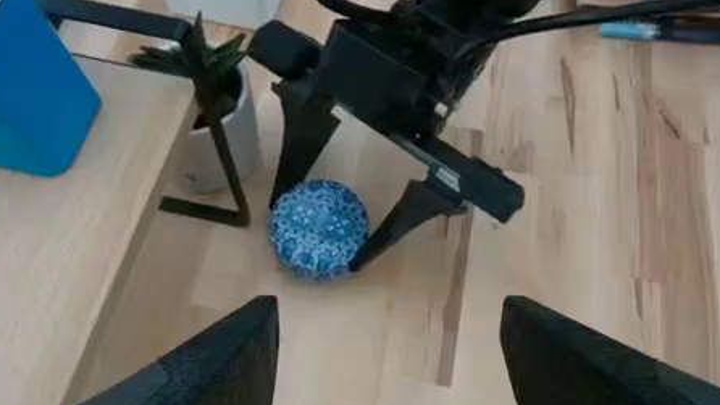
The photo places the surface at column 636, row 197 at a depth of 0.393 m.
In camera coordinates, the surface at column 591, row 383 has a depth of 0.074 m.
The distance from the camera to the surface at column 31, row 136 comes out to 0.188 m.
